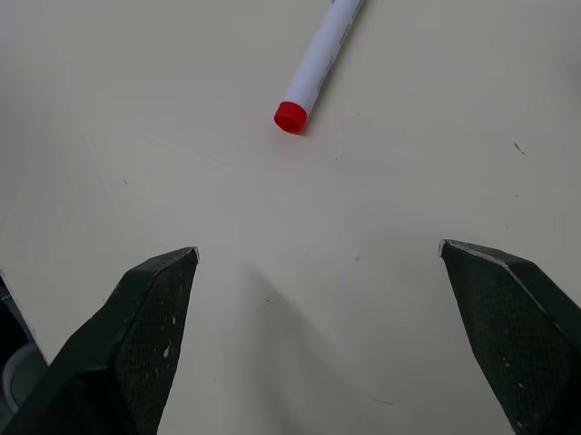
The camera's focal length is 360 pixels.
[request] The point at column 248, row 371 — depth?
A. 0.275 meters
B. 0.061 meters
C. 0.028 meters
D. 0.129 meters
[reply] D
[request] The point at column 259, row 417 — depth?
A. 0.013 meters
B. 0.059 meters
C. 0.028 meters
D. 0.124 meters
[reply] D
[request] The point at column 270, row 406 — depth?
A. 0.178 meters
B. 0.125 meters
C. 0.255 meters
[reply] B
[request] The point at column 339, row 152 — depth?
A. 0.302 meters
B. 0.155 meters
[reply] B
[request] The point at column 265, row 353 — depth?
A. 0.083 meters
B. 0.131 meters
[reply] B
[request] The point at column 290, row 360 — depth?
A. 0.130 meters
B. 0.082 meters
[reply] A
